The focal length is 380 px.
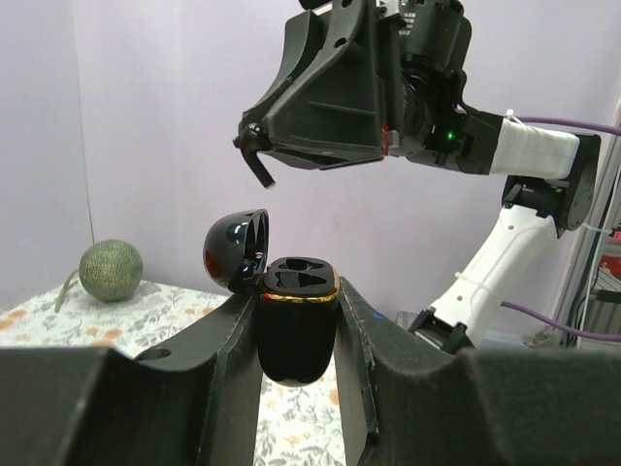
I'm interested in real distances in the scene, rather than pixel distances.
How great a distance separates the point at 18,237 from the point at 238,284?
835 millimetres

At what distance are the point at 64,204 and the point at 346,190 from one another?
625 millimetres

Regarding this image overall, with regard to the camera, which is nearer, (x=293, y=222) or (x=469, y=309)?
(x=469, y=309)

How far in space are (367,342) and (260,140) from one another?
124 millimetres

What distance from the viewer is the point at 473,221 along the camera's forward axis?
2.344 feet

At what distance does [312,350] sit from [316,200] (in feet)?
2.182

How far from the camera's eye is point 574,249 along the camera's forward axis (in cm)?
66.7

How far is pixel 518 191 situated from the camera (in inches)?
19.53

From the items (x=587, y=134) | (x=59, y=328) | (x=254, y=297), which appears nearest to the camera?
(x=254, y=297)

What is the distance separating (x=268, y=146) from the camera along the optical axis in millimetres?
185

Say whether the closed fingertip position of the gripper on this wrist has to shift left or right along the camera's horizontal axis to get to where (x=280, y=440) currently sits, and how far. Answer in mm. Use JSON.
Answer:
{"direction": "left", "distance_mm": 26}

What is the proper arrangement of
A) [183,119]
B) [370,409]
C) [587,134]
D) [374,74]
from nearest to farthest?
1. [370,409]
2. [374,74]
3. [587,134]
4. [183,119]

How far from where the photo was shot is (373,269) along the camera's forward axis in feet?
2.584

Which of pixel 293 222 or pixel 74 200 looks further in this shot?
pixel 74 200

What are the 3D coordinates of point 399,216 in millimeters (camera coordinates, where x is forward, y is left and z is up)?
(744, -188, 40)

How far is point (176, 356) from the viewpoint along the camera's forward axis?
70mm

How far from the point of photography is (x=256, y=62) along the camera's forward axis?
0.719 metres

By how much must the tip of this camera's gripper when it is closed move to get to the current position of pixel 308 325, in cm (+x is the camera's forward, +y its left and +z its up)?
(-3.6, -0.3, -0.9)

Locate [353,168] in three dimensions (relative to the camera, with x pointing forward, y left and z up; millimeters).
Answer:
(737, -98, 131)

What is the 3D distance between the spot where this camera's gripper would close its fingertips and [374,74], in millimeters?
144

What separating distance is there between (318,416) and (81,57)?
84.8 centimetres

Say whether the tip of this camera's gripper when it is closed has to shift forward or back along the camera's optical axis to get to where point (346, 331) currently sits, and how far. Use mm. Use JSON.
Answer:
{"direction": "back", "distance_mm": 56}

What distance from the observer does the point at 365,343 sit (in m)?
0.082

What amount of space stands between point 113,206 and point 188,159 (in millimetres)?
238

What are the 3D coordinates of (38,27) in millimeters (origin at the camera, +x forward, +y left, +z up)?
(725, 510, 402)

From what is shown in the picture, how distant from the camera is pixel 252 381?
0.101m
